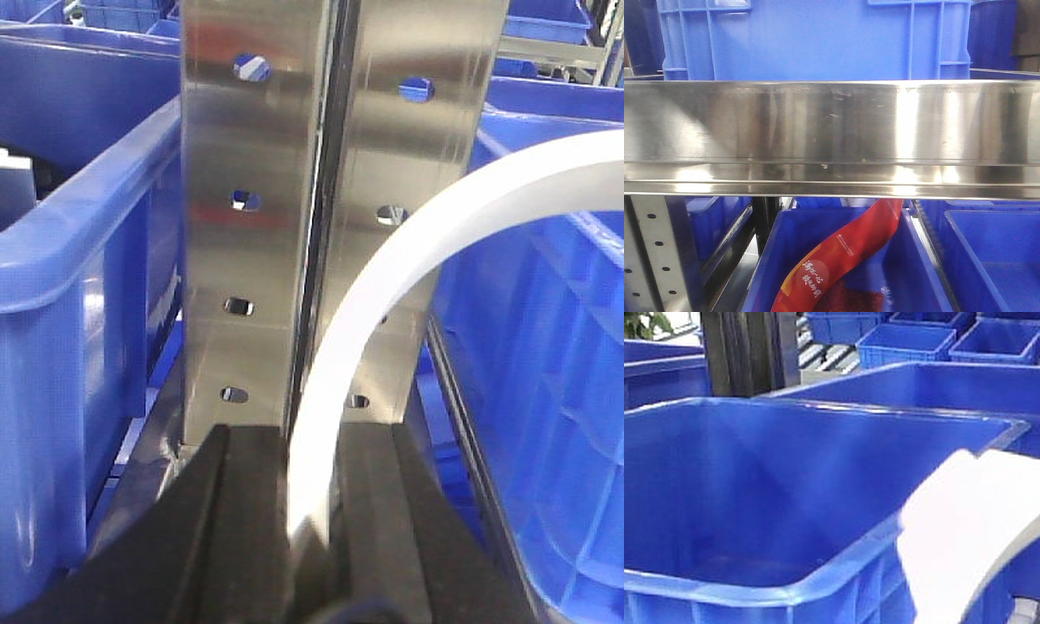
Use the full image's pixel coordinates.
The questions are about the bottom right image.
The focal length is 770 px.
Point column 883, row 394 is how far from the camera?
a. 5608 millimetres
b. 3149 millimetres
c. 1768 millimetres
d. 993 millimetres
d
Point column 1017, row 525 — depth?
a. 323 millimetres
b. 55 millimetres
c. 179 millimetres
d. 100 millimetres
d
Tell me whether point column 636, row 420 is closer to the camera than point column 1006, row 459.
a. Yes
b. No
b
Looking at this photo, is point column 865, row 408 farther from the camera than point column 636, row 612?
a. Yes
b. No
a
How far away from the viewer does point column 666, row 410 sit?
a. 1334 millimetres
b. 676 millimetres
b
